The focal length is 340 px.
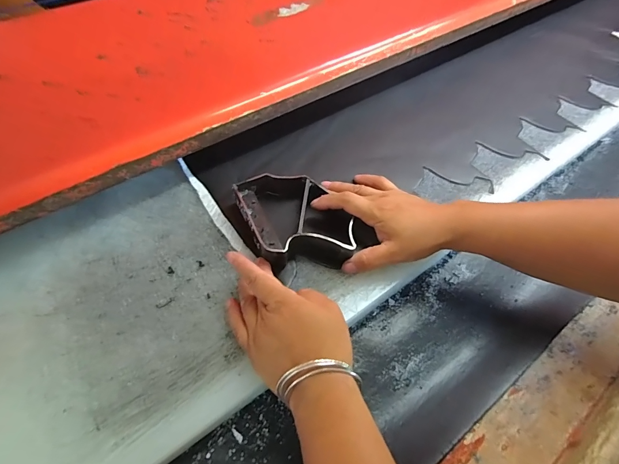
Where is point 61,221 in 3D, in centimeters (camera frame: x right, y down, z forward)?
(-28.4, -1.2, 38.6)

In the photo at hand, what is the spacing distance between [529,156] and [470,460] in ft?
1.322

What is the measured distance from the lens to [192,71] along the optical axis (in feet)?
1.178

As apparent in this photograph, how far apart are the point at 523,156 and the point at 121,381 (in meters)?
0.562

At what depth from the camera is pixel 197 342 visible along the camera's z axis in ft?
1.055

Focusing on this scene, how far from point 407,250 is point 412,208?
0.159ft

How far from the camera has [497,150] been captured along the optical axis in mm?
490

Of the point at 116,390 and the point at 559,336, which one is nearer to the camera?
the point at 116,390

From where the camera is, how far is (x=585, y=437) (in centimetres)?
28.5

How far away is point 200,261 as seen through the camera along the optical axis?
1.207ft

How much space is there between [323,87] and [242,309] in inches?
12.42

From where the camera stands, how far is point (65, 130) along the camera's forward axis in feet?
1.056

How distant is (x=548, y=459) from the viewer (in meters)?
0.290

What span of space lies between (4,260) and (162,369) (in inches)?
8.48

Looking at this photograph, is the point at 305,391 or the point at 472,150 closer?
the point at 305,391

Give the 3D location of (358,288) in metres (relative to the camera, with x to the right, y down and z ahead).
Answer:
(0.052, 0.060, 0.358)

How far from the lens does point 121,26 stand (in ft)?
0.966

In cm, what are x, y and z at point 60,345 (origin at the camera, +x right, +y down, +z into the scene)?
(-23.1, 10.5, 31.2)

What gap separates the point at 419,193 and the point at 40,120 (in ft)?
1.362

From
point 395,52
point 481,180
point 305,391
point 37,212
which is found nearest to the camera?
point 305,391

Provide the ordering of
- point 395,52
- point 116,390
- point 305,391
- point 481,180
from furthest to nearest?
point 395,52 → point 481,180 → point 116,390 → point 305,391

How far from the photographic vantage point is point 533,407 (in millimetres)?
313

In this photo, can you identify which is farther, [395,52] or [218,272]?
[395,52]
